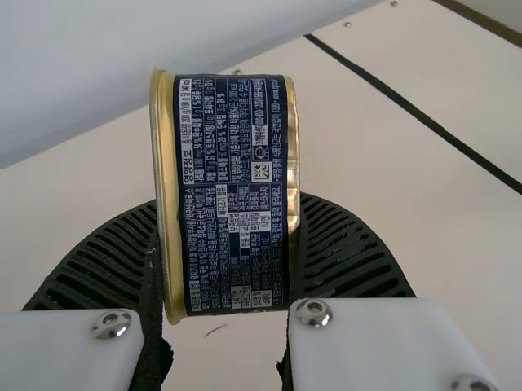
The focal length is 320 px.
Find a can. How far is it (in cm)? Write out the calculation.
Pixel: (225, 130)
Edge pixels: (221, 75), (237, 312)
Span in the image = √((237 - 221)² + (312 - 75)²) = 238 px
Actual span ≈ 7.9 cm
Distance from the camera = focal length · actual span / span in the image = 320 · 7.9 / 238 = 10.6 cm
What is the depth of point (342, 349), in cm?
6.1
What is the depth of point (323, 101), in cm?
47.0
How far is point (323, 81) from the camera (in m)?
0.49
